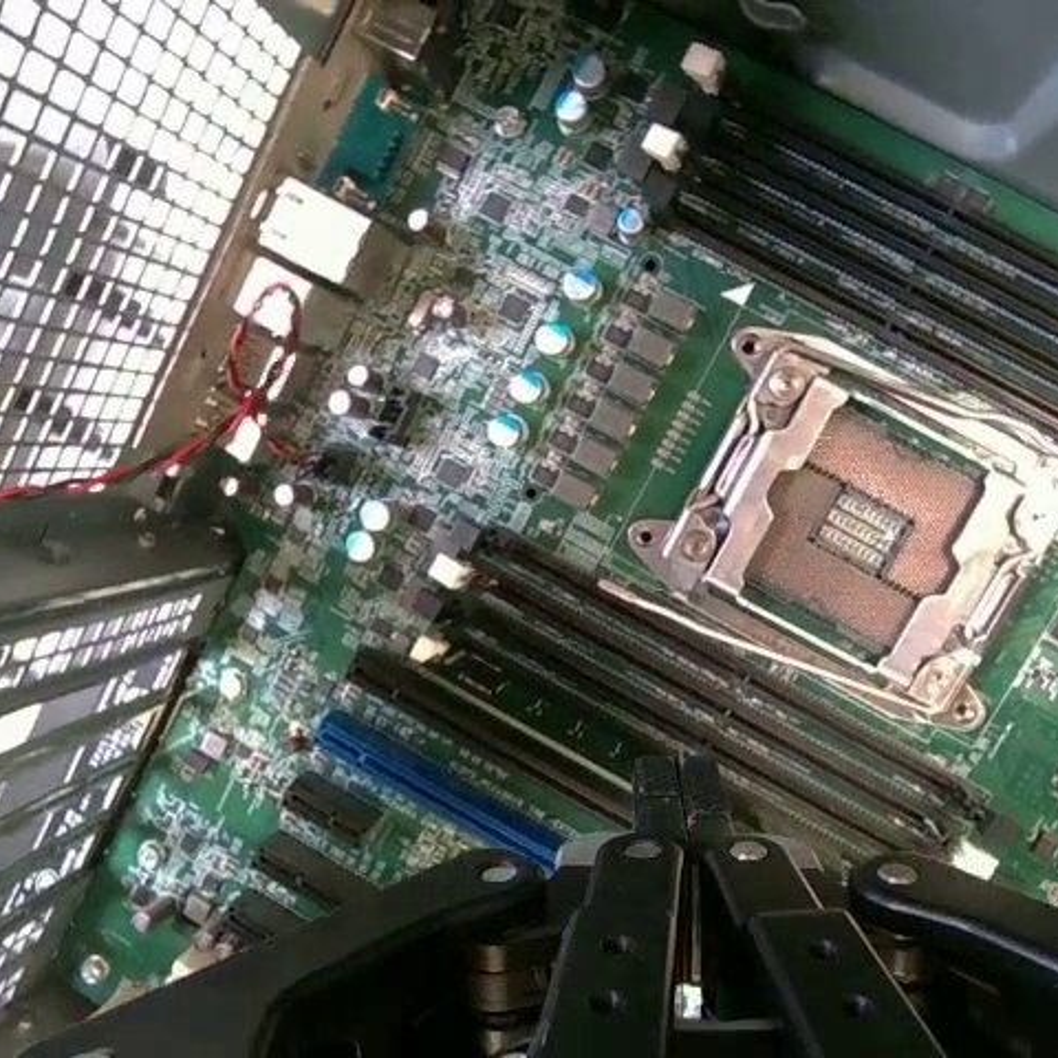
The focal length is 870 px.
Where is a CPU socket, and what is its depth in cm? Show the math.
Pixel: (865, 527)
Endpoints: (711, 463), (1016, 595)
Apparent span = √((1016 - 711)² + (595 - 463)²) = 332 px
Real span ≈ 8.3 cm
Distance = focal length × real span / apparent span = 870 × 8.3 / 332 = 21.8 cm
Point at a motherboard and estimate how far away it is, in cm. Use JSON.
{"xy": [728, 428], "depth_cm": 22.1}
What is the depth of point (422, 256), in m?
0.229
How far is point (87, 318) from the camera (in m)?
0.170
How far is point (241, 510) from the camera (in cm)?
24.0
